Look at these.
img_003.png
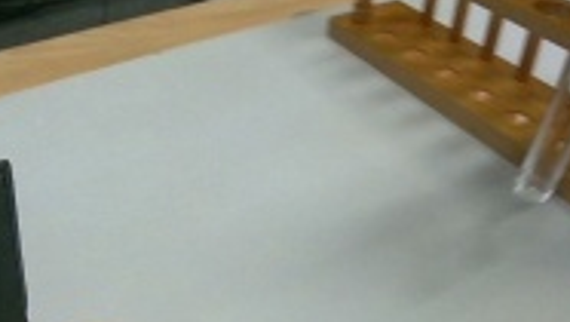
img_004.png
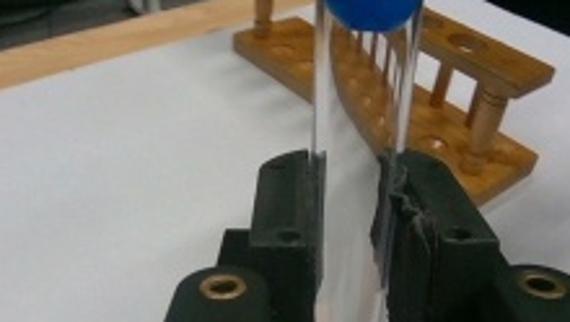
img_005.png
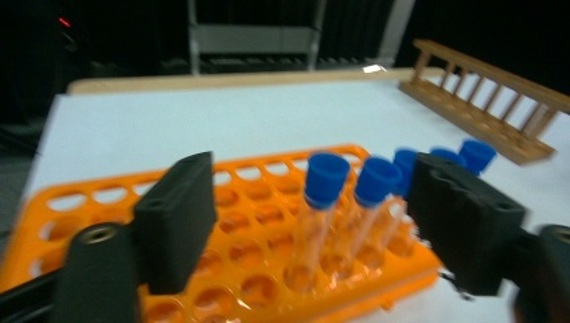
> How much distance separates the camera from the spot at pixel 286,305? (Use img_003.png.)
Approximately 29.5 cm.
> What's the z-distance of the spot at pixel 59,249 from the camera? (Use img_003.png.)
It's about 31.7 cm away.
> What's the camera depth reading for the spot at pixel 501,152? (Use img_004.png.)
Depth: 35.1 cm.
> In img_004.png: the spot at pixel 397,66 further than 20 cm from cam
no
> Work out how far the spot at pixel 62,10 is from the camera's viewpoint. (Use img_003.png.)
Around 189.2 cm.
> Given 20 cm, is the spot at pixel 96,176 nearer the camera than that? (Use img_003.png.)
no
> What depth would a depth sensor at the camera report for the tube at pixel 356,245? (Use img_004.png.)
Roughly 8.5 cm.
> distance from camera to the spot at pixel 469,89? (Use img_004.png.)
43.7 cm, roughly.
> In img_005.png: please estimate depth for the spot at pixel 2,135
107.0 cm from the camera.
